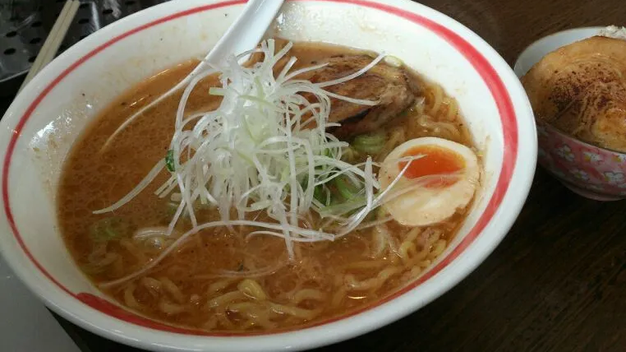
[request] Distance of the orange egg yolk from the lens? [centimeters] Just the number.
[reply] 35.4
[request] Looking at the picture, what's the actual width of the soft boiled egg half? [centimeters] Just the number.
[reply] 3.9
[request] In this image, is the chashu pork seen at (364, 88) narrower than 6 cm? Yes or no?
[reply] Yes.
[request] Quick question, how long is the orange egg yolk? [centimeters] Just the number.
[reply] 3.0
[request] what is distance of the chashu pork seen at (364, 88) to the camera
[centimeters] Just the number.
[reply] 38.1
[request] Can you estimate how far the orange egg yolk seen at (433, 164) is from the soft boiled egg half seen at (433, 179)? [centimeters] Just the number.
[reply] 1.2
